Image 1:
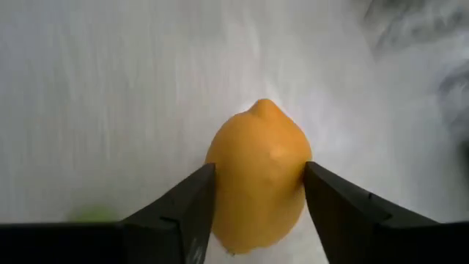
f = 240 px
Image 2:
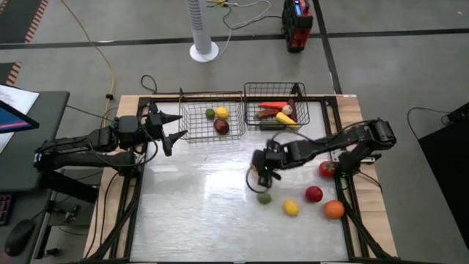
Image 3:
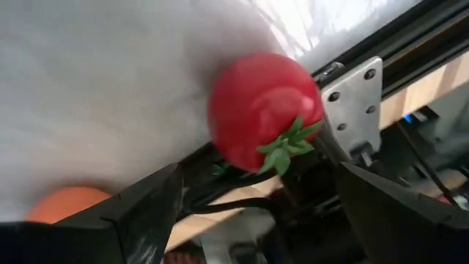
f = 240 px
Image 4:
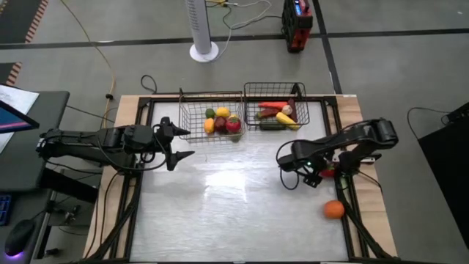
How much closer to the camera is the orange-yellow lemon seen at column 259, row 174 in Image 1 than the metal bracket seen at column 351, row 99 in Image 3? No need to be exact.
0.10 metres
